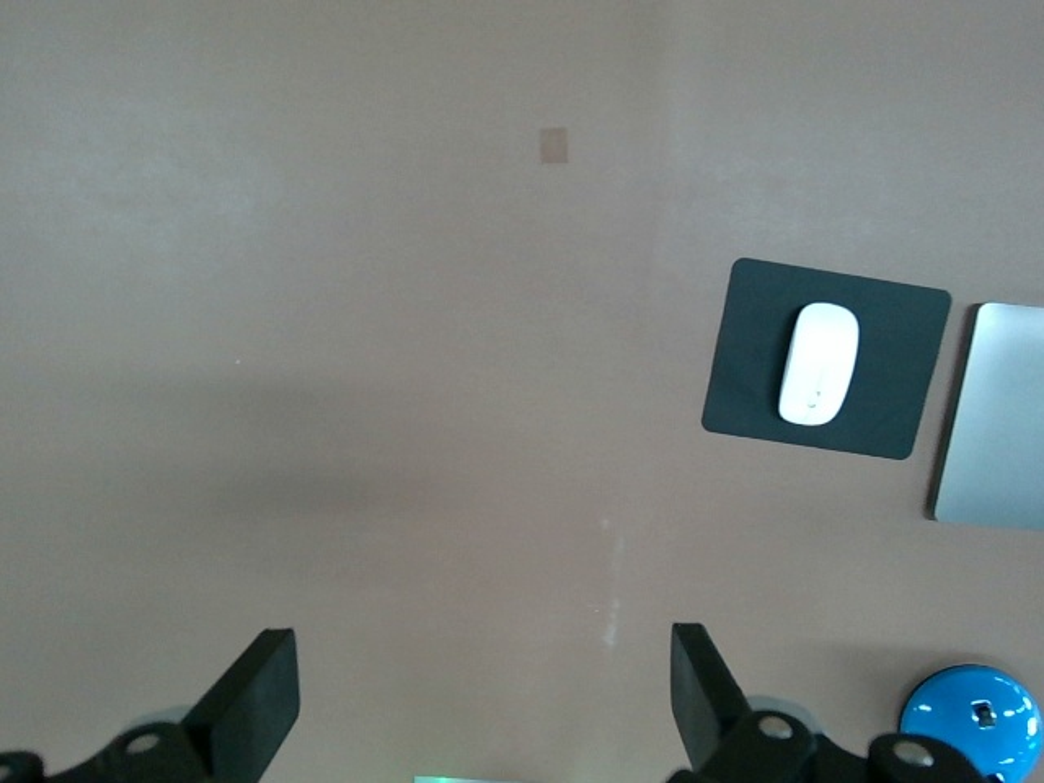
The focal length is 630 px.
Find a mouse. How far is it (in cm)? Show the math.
Pixel: (824, 341)
Edges: (807, 424), (833, 303)
Span in the image = √((833 - 807)² + (424 - 303)²) = 124 px
True span ≈ 11.1 cm
Distance from the camera = focal length × true span / span in the image = 630 × 11.1 / 124 = 56.4 cm
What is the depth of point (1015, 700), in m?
0.623
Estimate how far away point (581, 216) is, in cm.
56.0
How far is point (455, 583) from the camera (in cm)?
62.3
